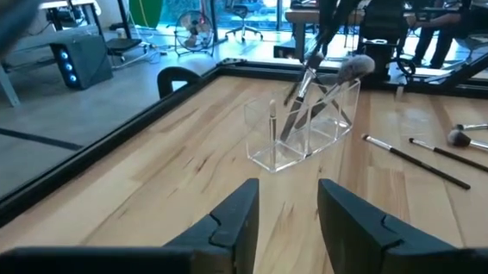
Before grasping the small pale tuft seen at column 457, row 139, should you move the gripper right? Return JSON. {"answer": true}
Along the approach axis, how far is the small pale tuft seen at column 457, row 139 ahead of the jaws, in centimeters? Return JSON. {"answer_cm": 28.4}
